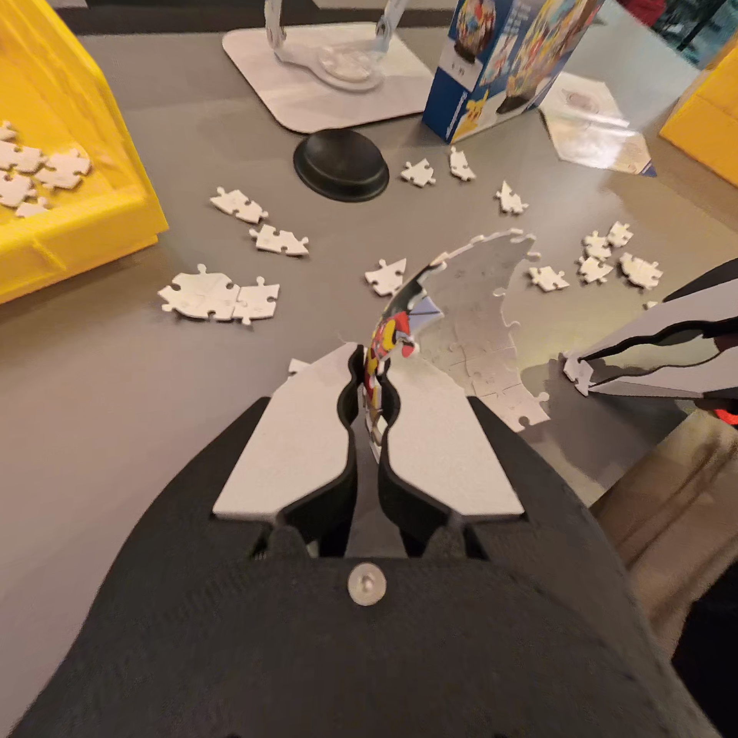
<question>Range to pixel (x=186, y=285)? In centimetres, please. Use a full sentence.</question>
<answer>The distance between the lens and pixel (x=186, y=285) is 21.4 centimetres.</answer>
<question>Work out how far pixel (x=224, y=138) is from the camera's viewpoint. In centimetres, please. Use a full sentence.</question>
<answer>Looking through the camera, pixel (x=224, y=138) is about 28.0 centimetres away.</answer>
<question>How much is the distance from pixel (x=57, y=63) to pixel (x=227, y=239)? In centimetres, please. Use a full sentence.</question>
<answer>The segment joining pixel (x=57, y=63) and pixel (x=227, y=239) has a length of 11.5 centimetres.</answer>
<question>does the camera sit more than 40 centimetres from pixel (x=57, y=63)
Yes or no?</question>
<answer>No</answer>
